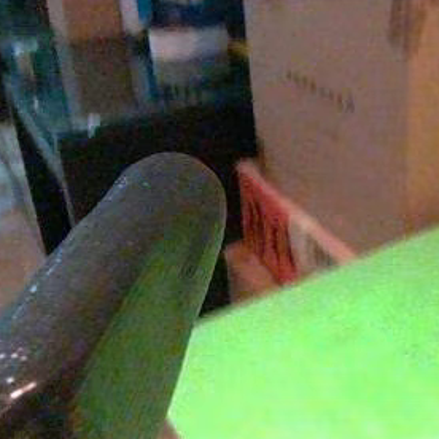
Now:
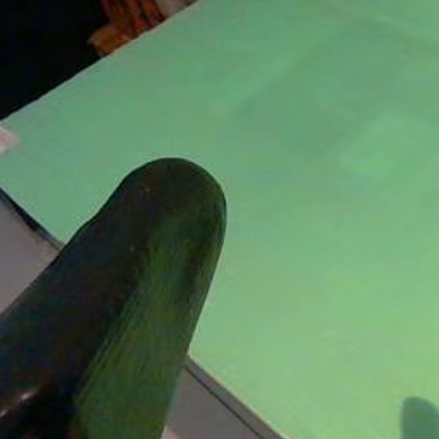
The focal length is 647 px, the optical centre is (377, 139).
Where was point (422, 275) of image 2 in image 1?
out of view
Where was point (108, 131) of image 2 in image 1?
[245, 368]
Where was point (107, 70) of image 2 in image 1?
[253, 313]
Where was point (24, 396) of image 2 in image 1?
on the gripper
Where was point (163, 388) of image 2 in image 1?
on the gripper
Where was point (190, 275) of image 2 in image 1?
on the gripper
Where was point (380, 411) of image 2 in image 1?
out of view
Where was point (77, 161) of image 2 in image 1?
[216, 389]
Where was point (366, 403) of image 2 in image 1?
out of view
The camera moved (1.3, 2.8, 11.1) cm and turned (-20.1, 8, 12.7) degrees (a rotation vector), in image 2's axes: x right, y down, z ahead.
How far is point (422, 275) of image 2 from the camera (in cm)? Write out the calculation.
In image 1: out of view, so can't triangulate
Depth ≈ 27.9 cm
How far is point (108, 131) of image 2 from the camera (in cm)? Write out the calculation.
In image 1: (245, 368)
Lens distortion: small
Without the rotation = (245, 368) rotated by (20.1, -8, -12.7) degrees = (188, 169)
Shift in x = 188 - 108 = 80 px
Pixels from centre = 188 - 377 = -189 px
Depth = (focal length × move right - pixels from centre × move ahead) / shift = (647 × 1.3 - (-189) × 11.1) / 80 = (841.1 - (-2097.9)) / 80 = 2939 / 80 = 36.7 cm
